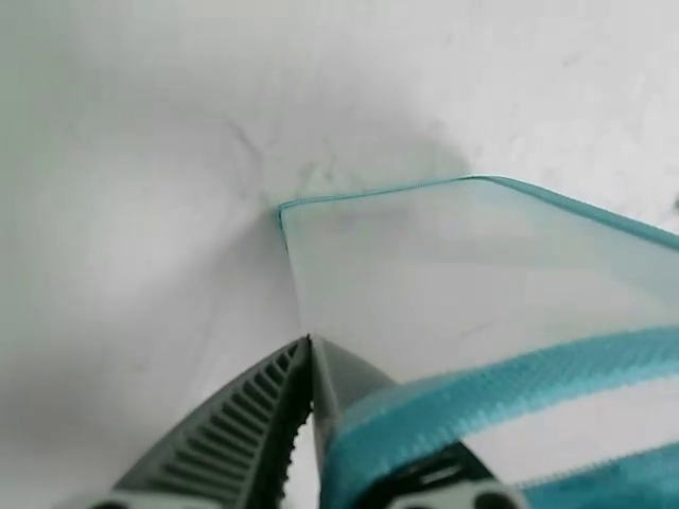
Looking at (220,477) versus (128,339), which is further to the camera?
(128,339)

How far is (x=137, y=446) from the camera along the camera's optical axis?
0.27m

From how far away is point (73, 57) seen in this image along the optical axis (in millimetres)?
265

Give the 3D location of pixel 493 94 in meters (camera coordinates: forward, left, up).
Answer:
(0.274, -0.088, 0.093)

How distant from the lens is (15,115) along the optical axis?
265mm

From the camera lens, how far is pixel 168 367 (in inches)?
10.72

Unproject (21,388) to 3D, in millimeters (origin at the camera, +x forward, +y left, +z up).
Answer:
(270, 179, -73)

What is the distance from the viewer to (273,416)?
98 millimetres

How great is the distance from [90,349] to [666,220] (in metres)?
0.34

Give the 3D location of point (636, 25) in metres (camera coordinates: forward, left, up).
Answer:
(0.276, -0.171, 0.134)

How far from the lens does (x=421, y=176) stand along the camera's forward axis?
27.4 cm

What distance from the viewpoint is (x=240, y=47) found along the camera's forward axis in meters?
0.27

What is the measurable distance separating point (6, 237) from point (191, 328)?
113 mm

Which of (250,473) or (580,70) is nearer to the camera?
(250,473)

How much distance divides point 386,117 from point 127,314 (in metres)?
0.18

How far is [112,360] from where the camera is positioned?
271 mm

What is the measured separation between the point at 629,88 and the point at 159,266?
11.32 inches

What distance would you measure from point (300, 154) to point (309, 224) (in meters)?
0.04

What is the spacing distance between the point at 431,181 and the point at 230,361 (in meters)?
0.15

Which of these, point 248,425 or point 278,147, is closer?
point 248,425

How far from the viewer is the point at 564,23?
274 millimetres
